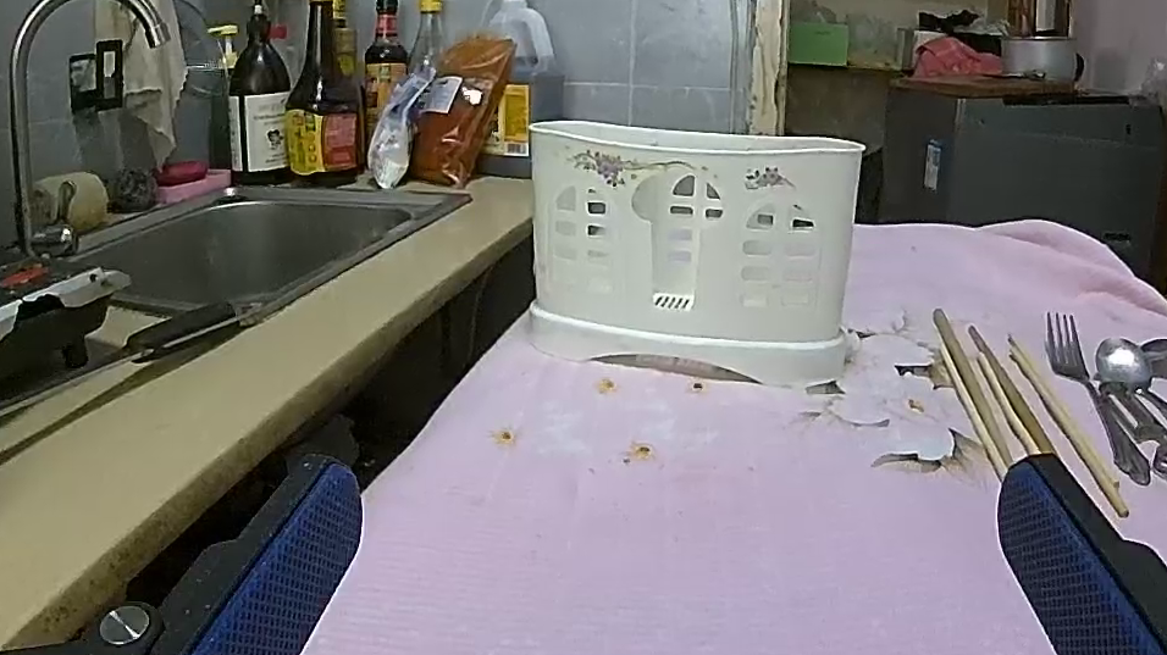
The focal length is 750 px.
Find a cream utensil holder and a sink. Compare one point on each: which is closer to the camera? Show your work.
Cream utensil holder: pixel (690, 237), depth ≈ 39.4 cm
Sink: pixel (244, 243), depth ≈ 80.7 cm
Compare the depths: 39.4 < 80.7
Closer: cream utensil holder
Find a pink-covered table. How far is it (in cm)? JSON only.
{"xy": [672, 645], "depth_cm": 21.4}
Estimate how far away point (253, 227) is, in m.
0.811
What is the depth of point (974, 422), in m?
0.361
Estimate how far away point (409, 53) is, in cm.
101.7
